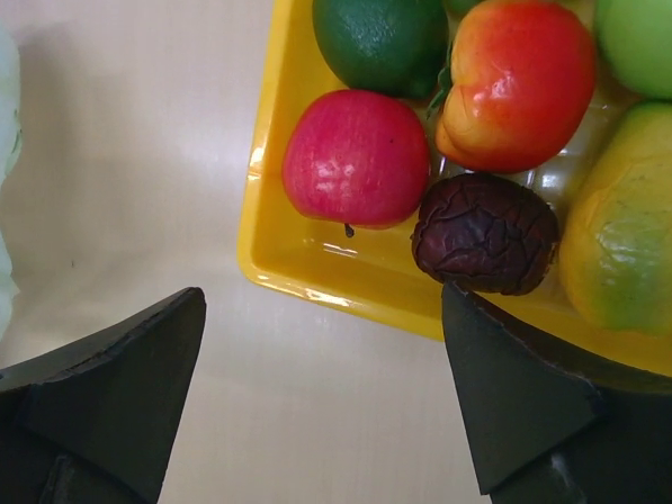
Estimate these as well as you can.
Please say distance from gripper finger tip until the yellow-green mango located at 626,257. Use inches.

5.0 in

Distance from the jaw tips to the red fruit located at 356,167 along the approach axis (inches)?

3.1 in

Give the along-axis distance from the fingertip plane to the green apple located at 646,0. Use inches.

3.8 in

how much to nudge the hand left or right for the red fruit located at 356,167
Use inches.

right: 0.6 in

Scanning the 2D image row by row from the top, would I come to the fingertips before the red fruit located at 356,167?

no

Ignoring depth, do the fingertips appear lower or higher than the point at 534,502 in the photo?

higher

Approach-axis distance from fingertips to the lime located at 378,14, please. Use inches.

5.4 in

